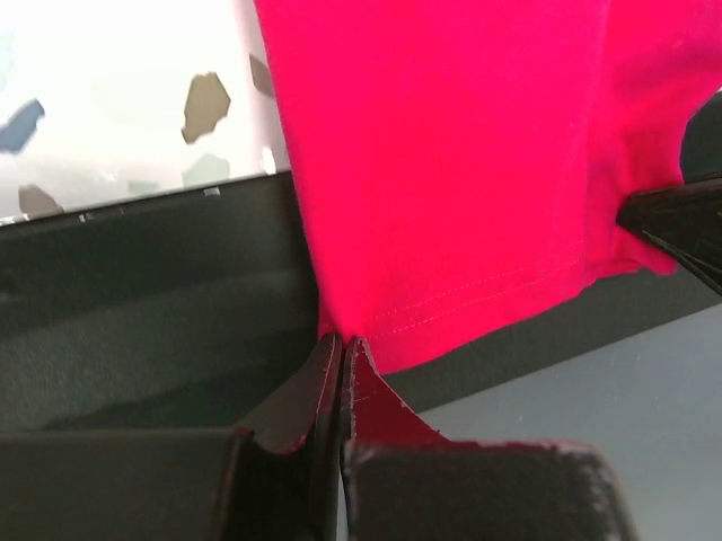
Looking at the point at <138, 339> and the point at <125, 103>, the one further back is the point at <138, 339>.
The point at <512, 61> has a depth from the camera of 13.9 centimetres.
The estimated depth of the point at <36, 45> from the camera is 10.7 centimetres.
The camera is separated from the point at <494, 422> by 21.1 centimetres.
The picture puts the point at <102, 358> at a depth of 13.6 centimetres.
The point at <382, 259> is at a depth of 14.8 centimetres.
